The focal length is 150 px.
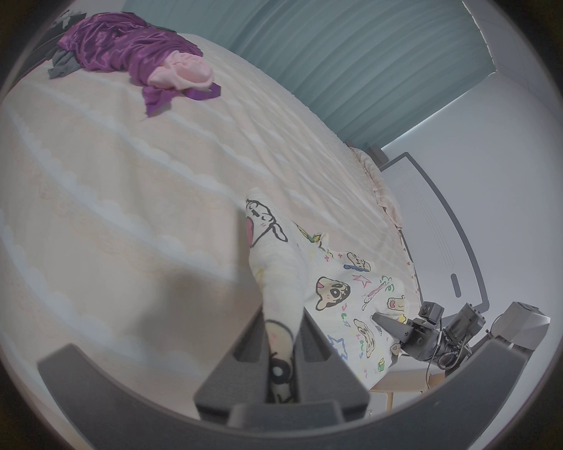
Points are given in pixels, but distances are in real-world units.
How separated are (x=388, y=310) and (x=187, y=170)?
31.9 cm

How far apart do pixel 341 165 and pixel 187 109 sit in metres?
0.569

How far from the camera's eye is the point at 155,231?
0.096 metres

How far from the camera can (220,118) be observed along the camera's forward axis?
21.2 cm

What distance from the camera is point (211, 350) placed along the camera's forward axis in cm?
8.3

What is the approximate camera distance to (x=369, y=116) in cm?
120.5

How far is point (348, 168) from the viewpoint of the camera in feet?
2.191

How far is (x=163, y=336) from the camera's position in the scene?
6.9 centimetres

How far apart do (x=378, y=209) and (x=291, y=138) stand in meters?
0.636

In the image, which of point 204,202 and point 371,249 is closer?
point 204,202

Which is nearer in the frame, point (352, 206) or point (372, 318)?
point (372, 318)

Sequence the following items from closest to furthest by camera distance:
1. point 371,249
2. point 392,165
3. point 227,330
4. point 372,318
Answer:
point 227,330, point 372,318, point 371,249, point 392,165

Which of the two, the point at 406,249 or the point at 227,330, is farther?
the point at 406,249

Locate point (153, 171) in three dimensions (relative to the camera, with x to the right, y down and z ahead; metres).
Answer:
(-0.119, -0.051, 0.112)

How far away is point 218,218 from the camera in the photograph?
13.9 centimetres

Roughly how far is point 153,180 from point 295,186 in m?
0.202

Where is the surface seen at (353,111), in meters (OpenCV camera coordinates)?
(0.715, -1.117, 1.183)

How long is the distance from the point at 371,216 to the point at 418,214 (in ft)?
2.738

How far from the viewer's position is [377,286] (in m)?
0.178

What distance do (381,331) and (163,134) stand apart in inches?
14.86

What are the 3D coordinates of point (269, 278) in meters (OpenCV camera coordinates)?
(-0.005, 0.027, 0.074)

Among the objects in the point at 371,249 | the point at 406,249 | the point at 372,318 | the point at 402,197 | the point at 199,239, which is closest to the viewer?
the point at 199,239

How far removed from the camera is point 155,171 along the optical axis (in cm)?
11.4
